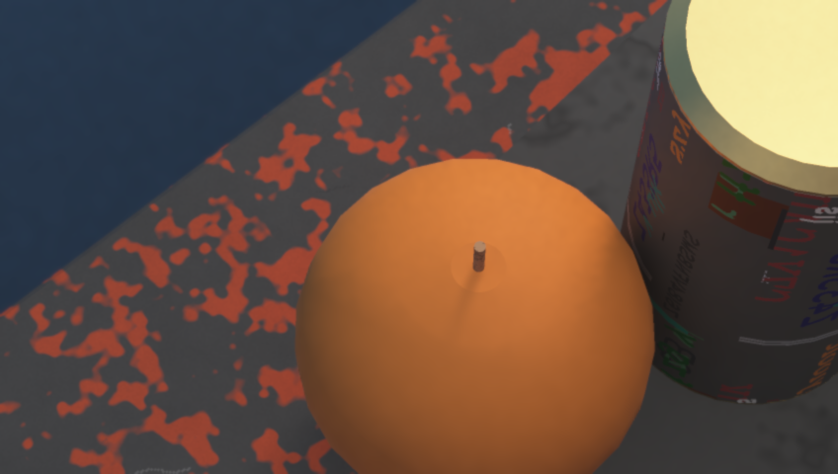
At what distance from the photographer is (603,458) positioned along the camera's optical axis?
1.454 ft

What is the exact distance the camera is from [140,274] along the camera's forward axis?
505 mm

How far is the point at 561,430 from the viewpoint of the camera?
16.63 inches

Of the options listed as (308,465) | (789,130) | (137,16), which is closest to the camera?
(789,130)

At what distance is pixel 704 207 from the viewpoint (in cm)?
40.7

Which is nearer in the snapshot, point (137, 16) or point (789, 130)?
point (789, 130)

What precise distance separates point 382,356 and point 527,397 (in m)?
0.032

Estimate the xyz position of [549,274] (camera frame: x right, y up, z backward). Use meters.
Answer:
(0.028, -0.008, -0.421)

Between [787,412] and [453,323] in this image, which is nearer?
[453,323]

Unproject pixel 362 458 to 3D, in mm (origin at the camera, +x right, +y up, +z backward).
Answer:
(-13, -49, -434)

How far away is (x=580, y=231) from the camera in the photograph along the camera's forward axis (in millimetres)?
431

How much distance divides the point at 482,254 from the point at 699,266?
0.051 m

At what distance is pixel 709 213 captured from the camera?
0.407 m

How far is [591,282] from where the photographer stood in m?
0.425

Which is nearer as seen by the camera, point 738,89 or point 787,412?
point 738,89

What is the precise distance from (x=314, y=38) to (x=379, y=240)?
0.838 m

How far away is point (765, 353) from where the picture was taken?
1.489ft

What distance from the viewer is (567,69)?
20.95 inches

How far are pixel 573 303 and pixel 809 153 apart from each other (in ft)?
0.218

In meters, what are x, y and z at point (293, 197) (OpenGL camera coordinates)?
(-0.033, 0.011, -0.515)

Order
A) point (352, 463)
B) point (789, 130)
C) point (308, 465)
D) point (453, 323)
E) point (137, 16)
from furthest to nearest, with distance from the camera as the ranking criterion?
point (137, 16) → point (308, 465) → point (352, 463) → point (453, 323) → point (789, 130)

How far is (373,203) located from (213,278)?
8.0 cm

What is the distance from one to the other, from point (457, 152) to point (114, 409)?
0.113 metres
